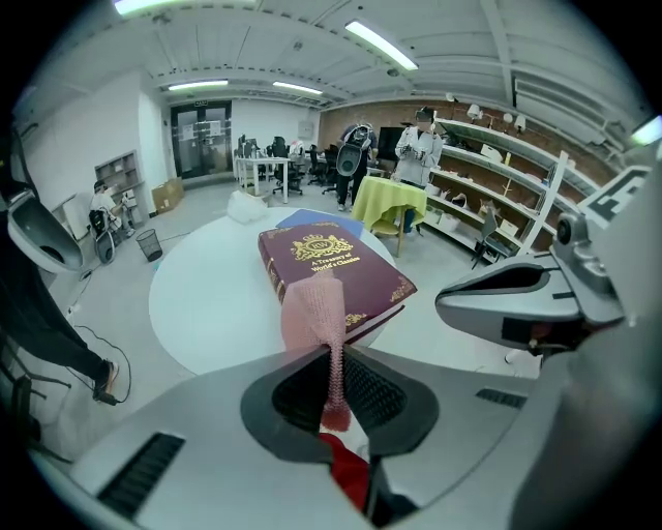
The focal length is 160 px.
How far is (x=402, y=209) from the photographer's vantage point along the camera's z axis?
1.368 metres

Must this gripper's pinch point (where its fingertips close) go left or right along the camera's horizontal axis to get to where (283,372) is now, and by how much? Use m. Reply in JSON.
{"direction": "left", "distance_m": 0.031}

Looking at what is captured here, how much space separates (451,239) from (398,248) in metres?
1.590

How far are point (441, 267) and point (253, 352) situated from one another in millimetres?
1998

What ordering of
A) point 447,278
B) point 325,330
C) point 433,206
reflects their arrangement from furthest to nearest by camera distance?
point 433,206 > point 447,278 > point 325,330

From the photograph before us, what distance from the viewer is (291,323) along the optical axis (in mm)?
126

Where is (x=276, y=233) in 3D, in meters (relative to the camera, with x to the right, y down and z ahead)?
(-0.100, -0.060, 0.259)

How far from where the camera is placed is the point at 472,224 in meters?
2.104

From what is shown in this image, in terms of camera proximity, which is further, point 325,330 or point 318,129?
point 318,129

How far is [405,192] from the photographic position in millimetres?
1084

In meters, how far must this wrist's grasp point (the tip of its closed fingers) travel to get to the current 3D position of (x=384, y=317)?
0.080

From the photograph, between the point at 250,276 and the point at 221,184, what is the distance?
4992 millimetres

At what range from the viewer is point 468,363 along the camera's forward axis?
0.791 meters

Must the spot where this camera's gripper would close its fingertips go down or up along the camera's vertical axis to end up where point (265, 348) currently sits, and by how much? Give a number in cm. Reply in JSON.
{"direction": "down", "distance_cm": 3.5}

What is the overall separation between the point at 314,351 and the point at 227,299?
6.75 inches

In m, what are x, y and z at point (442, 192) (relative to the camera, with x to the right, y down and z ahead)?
(1.834, -1.293, 2.199)

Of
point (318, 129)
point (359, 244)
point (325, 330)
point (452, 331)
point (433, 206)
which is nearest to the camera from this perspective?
point (325, 330)

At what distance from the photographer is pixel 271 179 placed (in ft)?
12.583

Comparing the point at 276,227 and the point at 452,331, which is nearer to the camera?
the point at 276,227

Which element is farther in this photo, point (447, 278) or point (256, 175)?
point (256, 175)

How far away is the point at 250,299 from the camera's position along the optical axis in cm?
20.1

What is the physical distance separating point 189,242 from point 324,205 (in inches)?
105.87

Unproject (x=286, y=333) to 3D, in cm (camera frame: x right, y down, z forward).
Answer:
(-4.4, 6.0, 13.2)

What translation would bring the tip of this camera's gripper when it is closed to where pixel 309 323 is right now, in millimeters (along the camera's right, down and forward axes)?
(-26, -12, 3)

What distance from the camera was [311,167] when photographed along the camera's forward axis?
12.586 feet

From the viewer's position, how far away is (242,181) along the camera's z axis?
11.066ft

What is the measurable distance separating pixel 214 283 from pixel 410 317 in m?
1.195
